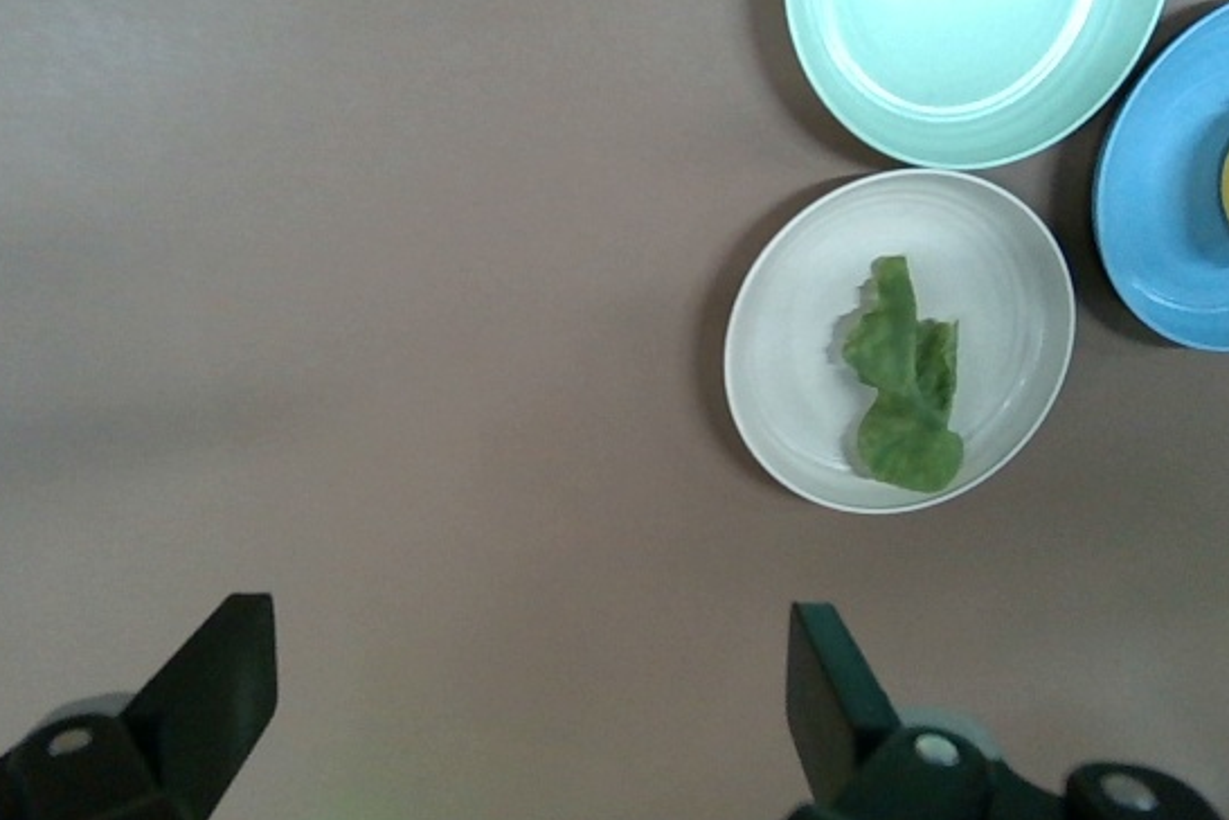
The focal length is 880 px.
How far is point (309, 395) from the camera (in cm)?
47.6
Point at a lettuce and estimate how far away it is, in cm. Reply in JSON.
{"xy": [908, 406], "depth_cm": 46.9}
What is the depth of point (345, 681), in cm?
52.8
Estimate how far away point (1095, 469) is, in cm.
54.1
